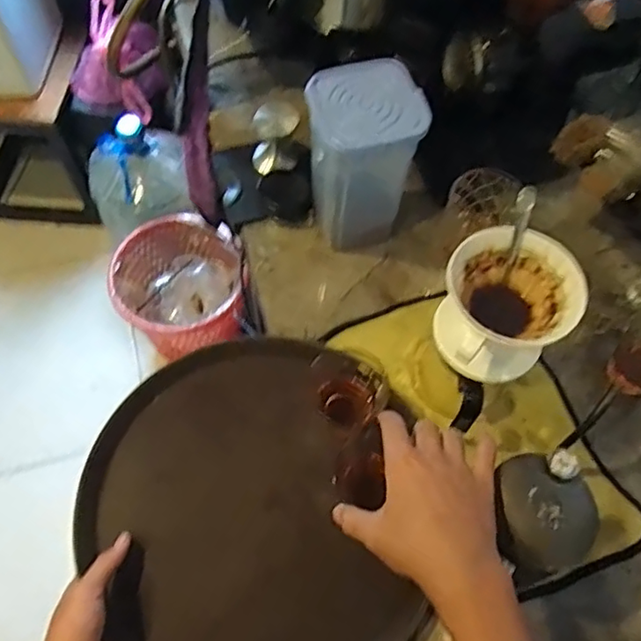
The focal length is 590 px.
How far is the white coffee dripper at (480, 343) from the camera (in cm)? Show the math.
Endpoints: (509, 225), (509, 381)
Real size ≈ 14.3 cm
Apparent size = 381 − 225 = 156 px
Depth = focal length × real size ÷ apparent size = 590 × 14.3 ÷ 156 = 54.1 cm
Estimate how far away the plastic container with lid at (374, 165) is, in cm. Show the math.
Endpoints: (364, 61), (379, 242)
Real size ≈ 20.3 cm
Apparent size = √((379 − 364)² + (242 − 61)²) = 182 px
Depth = focal length × real size ÷ apparent size = 590 × 20.3 ÷ 182 = 65.8 cm
